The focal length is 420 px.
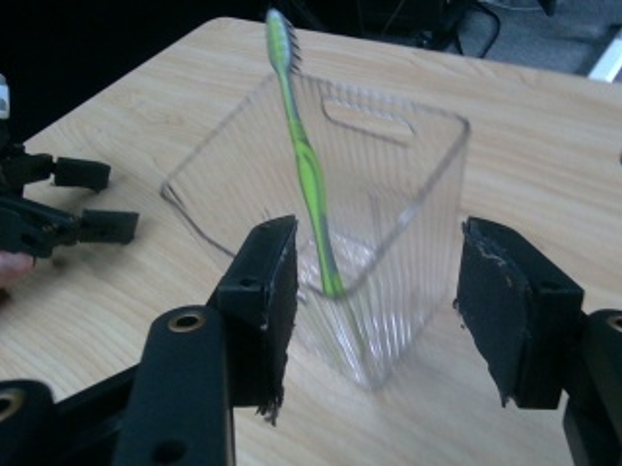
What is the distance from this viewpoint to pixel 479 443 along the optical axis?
19.1cm

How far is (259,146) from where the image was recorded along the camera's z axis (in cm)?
22.5

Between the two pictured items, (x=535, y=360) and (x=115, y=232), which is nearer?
(x=535, y=360)

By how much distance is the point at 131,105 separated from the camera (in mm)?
482

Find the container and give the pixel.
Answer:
(413, 185)

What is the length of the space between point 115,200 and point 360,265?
232 millimetres

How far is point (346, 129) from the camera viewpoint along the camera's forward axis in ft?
0.699

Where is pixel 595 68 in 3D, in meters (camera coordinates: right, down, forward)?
(0.876, -0.506, 1.236)

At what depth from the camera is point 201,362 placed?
0.199 ft

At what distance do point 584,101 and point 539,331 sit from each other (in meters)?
0.329

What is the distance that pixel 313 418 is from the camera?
216 millimetres

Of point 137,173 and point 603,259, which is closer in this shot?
point 603,259

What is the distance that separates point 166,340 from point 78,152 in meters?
0.443

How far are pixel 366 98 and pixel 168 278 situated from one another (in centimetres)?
19.2

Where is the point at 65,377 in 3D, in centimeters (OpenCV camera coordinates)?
(-15.1, 8.9, 26.8)

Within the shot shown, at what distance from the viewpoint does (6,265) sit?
0.291 m

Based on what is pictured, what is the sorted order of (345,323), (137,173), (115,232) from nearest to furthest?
(345,323)
(115,232)
(137,173)

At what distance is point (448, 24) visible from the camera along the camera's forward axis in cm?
152.5
